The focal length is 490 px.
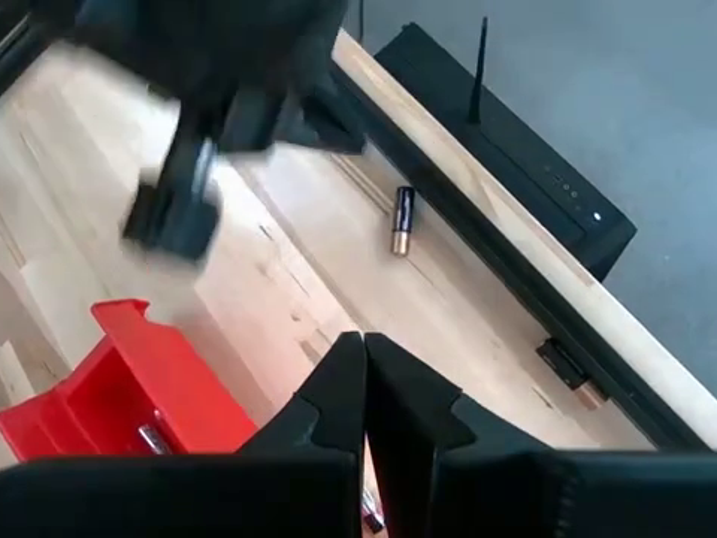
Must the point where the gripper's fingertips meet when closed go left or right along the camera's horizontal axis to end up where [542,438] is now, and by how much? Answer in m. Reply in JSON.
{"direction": "right", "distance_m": 0.114}

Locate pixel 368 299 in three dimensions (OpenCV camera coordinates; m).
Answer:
(0.006, 0.022, 0.355)

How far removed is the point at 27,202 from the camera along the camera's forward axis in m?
0.442

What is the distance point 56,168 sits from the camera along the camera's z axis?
1.442 ft

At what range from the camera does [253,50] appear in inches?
6.00

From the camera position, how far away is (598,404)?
1.004 ft

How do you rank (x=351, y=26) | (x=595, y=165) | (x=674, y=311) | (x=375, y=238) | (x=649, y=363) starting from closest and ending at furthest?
(x=649, y=363)
(x=375, y=238)
(x=674, y=311)
(x=595, y=165)
(x=351, y=26)

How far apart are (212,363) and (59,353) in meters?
0.154

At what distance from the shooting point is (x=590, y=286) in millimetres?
323

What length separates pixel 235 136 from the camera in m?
0.196

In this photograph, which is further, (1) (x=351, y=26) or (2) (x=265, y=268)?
(1) (x=351, y=26)

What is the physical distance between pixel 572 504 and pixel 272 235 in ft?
1.167

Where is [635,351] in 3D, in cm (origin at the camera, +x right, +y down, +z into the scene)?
(16.7, 5.0, 30.6)

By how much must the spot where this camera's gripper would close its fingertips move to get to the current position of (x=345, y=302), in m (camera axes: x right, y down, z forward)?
(-0.013, 0.006, 0.248)

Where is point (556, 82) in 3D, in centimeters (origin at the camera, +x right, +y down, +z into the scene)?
(47.7, -45.1, 121.1)

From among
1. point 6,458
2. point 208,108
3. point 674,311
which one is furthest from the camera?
point 674,311

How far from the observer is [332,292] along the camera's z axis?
361 mm

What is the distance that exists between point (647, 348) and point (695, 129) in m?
1.061

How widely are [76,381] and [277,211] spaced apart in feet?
0.643

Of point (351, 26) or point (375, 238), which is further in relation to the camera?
point (351, 26)

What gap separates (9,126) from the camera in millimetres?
461

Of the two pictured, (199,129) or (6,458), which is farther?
(6,458)

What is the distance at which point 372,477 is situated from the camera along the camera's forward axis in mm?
332

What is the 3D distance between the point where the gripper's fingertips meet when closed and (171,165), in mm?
128

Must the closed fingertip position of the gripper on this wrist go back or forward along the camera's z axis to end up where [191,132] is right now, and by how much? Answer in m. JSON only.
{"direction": "forward", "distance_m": 0.087}

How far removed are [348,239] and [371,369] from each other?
281 mm

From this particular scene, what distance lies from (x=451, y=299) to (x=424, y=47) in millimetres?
551
